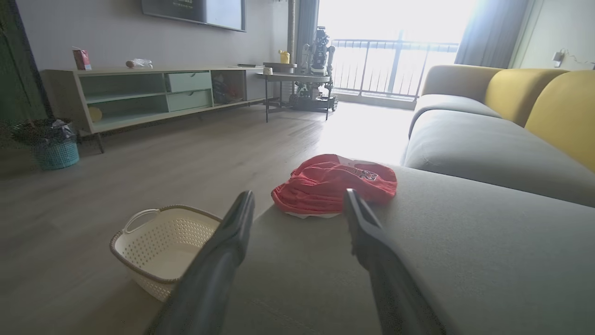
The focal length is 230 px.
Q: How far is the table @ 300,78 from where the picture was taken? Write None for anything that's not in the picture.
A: About 2.32 meters.
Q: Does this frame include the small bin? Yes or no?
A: Yes.
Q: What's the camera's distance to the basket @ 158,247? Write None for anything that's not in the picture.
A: About 0.72 meters.
